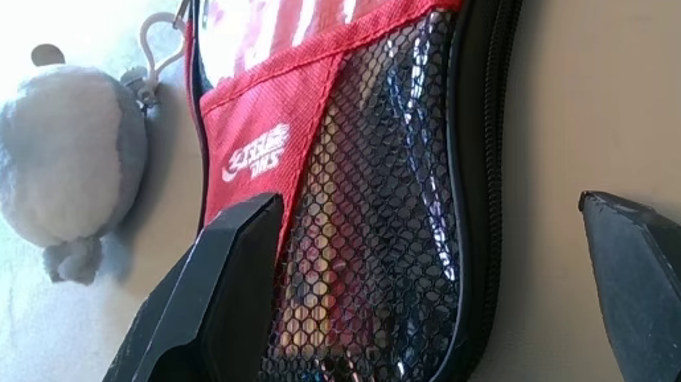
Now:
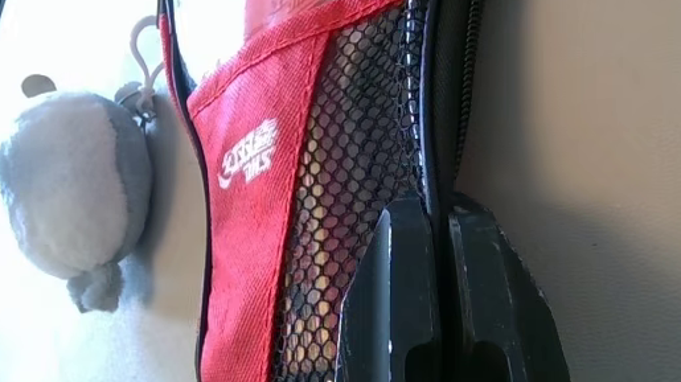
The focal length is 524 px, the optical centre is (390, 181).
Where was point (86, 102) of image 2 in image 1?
[97, 79]
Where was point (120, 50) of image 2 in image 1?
[130, 35]
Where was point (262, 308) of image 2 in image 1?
hidden
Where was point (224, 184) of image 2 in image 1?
[227, 177]
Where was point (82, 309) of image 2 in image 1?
[56, 279]
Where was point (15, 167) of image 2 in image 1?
[16, 130]
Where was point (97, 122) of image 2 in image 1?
[105, 99]
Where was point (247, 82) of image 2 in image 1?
[267, 90]
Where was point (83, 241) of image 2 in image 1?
[71, 212]
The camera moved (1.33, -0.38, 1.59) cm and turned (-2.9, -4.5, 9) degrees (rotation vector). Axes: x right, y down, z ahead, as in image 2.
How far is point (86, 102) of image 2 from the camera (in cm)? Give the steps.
Same point in image 1: (97, 79)
Lens distortion: small
Without the rotation = (97, 79) rotated by (2.9, 4.5, -9) degrees = (133, 99)
Disparity in x = 133 - 86 = 47 px
Pixels from centre = 133 - 390 = -257 px
Depth = (focal length × move right - pixels from centre × move ahead) / disparity = (524 × 1.33 - (-257) × 1.59) / 47 = (696.92 - (-408.63)) / 47 = 1105.55 / 47 = 23.5 cm
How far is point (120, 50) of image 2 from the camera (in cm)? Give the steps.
Same point in image 1: (130, 35)
Lens distortion: small
Without the rotation = (130, 35) rotated by (2.9, 4.5, -9) degrees = (155, 51)
Disparity in x = 155 - 120 = 35 px
Pixels from centre = 155 - 390 = -235 px
Depth = (focal length × move right - pixels from centre × move ahead) / disparity = (524 × 1.33 - (-235) × 1.59) / 35 = (696.92 - (-373.65)) / 35 = 1070.57 / 35 = 30.6 cm
